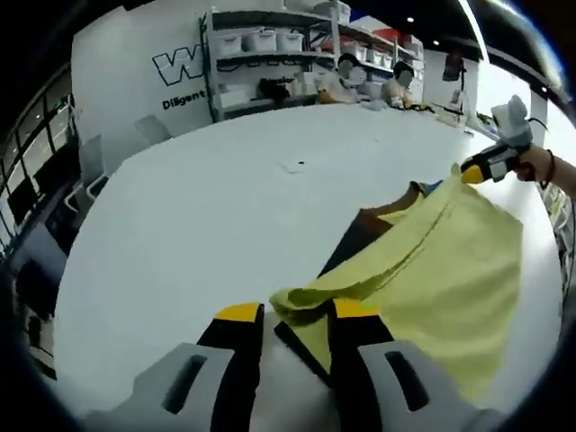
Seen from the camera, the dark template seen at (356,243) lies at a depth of 169 mm.
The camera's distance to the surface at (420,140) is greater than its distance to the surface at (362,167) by 145 mm.
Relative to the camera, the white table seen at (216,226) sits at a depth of 202 mm.
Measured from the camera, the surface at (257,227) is 198 mm away.
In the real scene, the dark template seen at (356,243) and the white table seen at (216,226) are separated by 149 mm, point to point.
